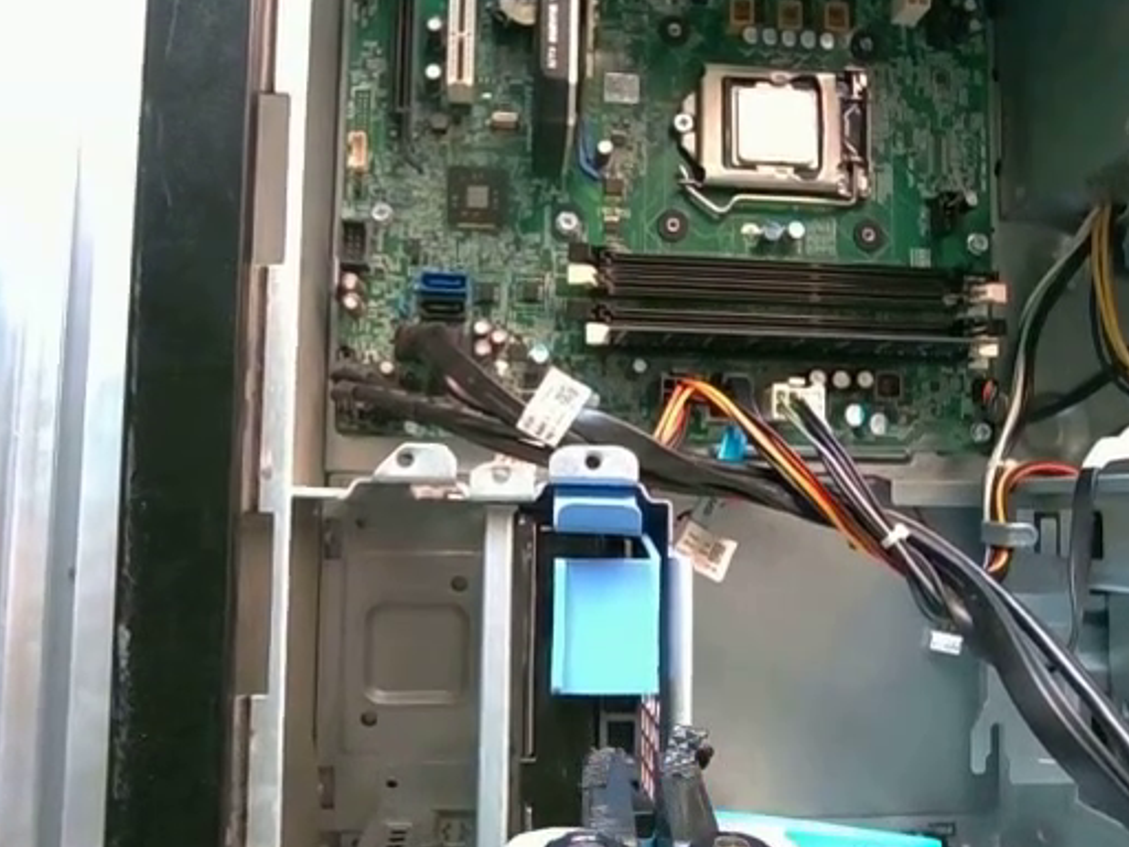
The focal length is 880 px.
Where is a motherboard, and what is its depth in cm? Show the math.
Position in the image: (664, 142)
Endpoints: (345, 181), (991, 181)
Size in the image = 991 - 345 = 646 px
True size: about 24.4 cm
Depth = focal length * true size / size in the image = 880 * 24.4 / 646 = 33.2 cm
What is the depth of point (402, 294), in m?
0.306
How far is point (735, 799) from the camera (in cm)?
32.9
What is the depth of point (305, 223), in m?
0.263
